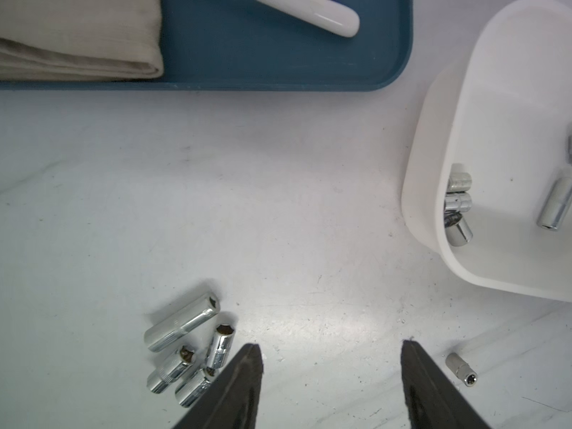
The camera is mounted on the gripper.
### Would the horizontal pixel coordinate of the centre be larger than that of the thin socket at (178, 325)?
yes

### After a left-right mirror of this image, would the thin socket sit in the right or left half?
right

